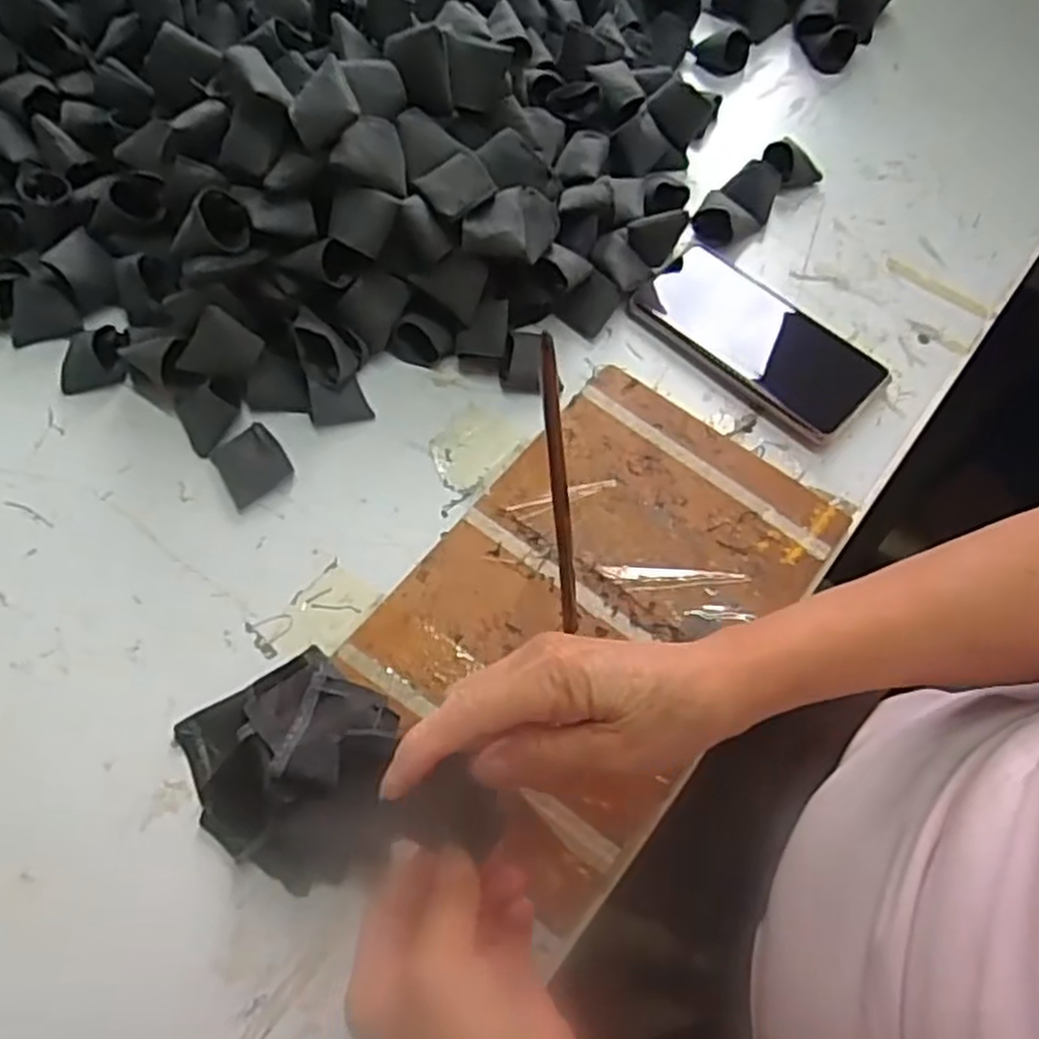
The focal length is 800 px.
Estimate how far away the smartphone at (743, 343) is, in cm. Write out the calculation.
Opposite edges: (657, 275), (859, 409)
Actual span across the view ≈ 15.7 cm
Span in the image = √((859 − 657)² + (409 − 275)²) = 242 px
Depth = focal length × actual span ÷ span in the image = 800 × 15.7 ÷ 242 = 51.9 cm
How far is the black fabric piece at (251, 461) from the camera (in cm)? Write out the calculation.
Opposite edges: (224, 483), (281, 445)
Actual span across the view ≈ 4.1 cm
Span in the image = √((281 − 224)² + (483 − 445)²) = 69 px
Depth = focal length × actual span ÷ span in the image = 800 × 4.1 ÷ 69 = 47.5 cm
